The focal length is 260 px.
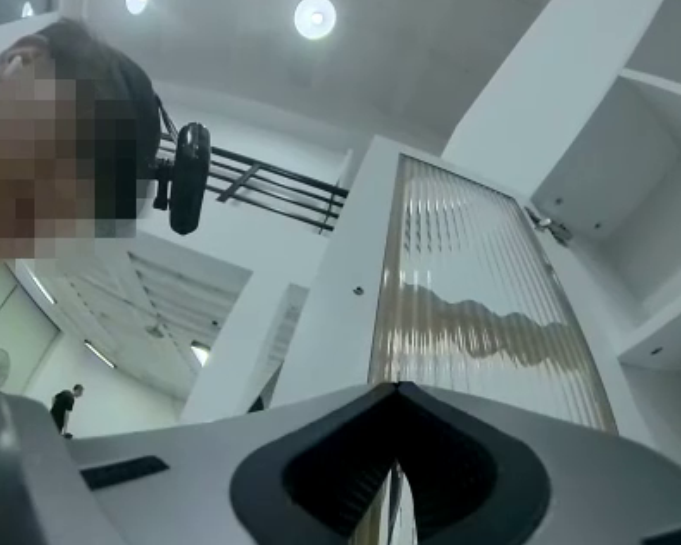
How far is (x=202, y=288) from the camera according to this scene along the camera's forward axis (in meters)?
2.171

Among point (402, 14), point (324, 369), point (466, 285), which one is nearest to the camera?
point (324, 369)

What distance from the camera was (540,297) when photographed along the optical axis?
8.45 inches

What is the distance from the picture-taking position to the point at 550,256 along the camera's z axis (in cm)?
26.9

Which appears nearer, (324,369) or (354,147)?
(324,369)

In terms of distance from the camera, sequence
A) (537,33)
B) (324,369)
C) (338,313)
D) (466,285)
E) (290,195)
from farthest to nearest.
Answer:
(290,195)
(537,33)
(466,285)
(338,313)
(324,369)

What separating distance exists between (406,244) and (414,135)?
14.796ft

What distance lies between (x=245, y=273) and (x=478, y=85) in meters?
4.306

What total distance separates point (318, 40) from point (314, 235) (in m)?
3.557

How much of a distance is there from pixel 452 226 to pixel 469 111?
1.897 meters

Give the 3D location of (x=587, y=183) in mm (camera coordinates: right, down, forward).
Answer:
(427, -156, 315)

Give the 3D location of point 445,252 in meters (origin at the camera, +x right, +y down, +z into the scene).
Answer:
(0.098, -0.018, 0.230)

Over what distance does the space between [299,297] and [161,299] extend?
1855 millimetres

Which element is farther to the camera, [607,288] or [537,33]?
[537,33]

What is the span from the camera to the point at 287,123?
3224mm

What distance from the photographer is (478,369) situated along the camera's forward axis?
15.2cm

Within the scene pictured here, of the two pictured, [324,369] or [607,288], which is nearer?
[324,369]

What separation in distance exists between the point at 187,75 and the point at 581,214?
17.709 feet

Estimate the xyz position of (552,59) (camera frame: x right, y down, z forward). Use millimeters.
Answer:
(845, -906, 658)

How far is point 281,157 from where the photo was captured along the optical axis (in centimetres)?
303.8

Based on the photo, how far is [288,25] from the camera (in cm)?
303.0

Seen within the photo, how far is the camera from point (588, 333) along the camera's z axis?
0.620ft

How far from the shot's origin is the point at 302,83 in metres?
3.706
